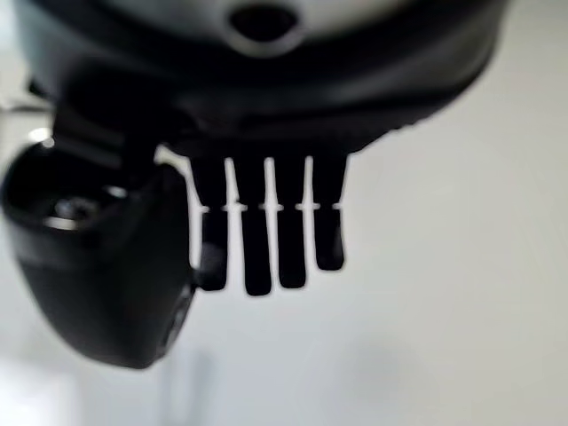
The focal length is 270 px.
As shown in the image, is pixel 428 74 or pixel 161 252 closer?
pixel 428 74

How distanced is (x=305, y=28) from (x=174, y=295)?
0.256ft

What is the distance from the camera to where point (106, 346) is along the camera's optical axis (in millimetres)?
71

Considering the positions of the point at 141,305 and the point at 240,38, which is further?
the point at 141,305

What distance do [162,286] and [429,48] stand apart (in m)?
0.084

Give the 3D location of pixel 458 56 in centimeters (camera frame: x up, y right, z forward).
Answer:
(3.2, 3.4, 5.1)

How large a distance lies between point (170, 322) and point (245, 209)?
0.168ft

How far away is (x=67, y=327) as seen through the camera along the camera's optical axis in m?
0.065

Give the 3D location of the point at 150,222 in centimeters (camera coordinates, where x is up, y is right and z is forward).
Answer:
(0.0, -3.3, 6.6)

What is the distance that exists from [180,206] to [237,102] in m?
0.036

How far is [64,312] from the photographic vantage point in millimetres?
62

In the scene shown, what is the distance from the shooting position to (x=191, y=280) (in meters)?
0.093

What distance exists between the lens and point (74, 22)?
0.043 meters

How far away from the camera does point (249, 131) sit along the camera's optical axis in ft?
0.205

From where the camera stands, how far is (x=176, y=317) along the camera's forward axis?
0.303 ft

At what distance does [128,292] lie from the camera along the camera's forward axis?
6.8 centimetres

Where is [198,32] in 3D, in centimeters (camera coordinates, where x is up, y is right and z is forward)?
(3.1, -1.4, 4.4)

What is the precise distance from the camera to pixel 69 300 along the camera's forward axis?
61 mm

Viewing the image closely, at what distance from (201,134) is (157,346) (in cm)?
6.7

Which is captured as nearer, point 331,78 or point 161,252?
point 331,78
